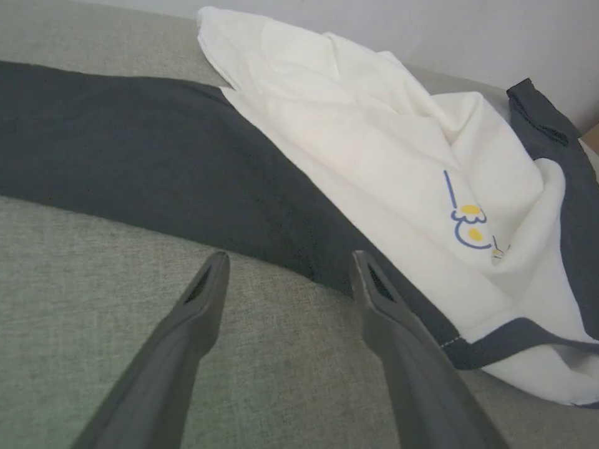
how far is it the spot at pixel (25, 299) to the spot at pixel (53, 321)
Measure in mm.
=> 14 millimetres.
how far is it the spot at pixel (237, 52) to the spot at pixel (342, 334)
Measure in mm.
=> 215 millimetres.
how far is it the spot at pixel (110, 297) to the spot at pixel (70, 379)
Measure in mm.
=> 29 millimetres.
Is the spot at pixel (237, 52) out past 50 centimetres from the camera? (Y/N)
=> N.
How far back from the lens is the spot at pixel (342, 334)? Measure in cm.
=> 14.5 centimetres.
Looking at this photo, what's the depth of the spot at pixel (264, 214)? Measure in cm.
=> 15.8 centimetres.
